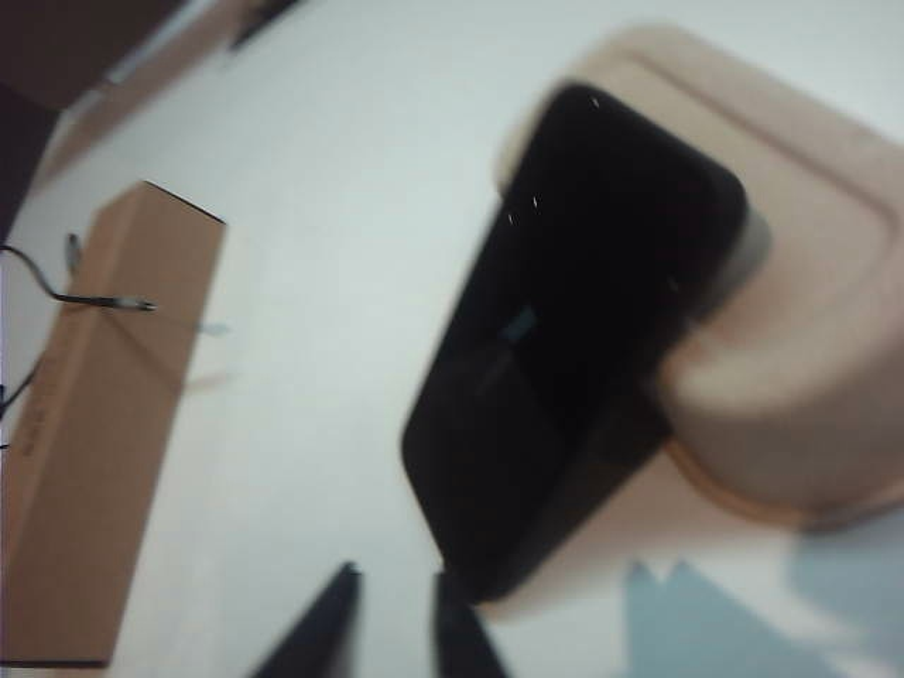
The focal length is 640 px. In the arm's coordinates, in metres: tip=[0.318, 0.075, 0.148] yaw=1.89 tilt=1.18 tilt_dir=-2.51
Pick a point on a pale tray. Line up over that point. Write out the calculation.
Pale tray: pixel (791, 367)
Spot straight below the gripper: (692, 654)
Gap right in the image ≈ 0.049 m
Gap up in the image ≈ 0.053 m
Image right, in the arm's axes = (cos(yaw), sin(yaw)) = (cos(1.89), sin(1.89)) = (-0.314, 0.949)
Image up, in the arm's axes = (-sin(yaw), cos(yaw)) = (-0.949, -0.314)
Move = gap right · image right + gap up · image up = 0.049 · (-0.314, 0.949) + 0.053 · (-0.949, -0.314) = (-0.066, 0.030) m
Target = tip + move = (0.318, 0.075) + (-0.066, 0.030) = (0.252, 0.105) m
Length of the move = √((-0.066)² + 0.030²) = 0.072 m
Lined up to begin with (within 0.02 m)? 0.072 ≥ 0.02, so no
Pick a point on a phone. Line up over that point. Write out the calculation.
Phone: pixel (572, 332)
Spot straight below the gripper: (692, 654)
Gap right in the image ≈ 0.002 m
Gap up in the image ≈ 0.072 m
Image right, in the arm's axes = (cos(yaw), sin(yaw)) = (cos(1.89), sin(1.89)) = (-0.314, 0.949)
Image up, in the arm's axes = (-sin(yaw), cos(yaw)) = (-0.949, -0.314)
Move = gap right · image right + gap up · image up = 0.002 · (-0.314, 0.949) + 0.072 · (-0.949, -0.314) = (-0.069, -0.021) m
Target = tip + move = (0.318, 0.075) + (-0.069, -0.021) = (0.249, 0.054) m
Length of the move = √((-0.069)² + (-0.021)²) = 0.072 m
Lined up to begin with (within 0.02 m)? 0.072 ≥ 0.02, so no
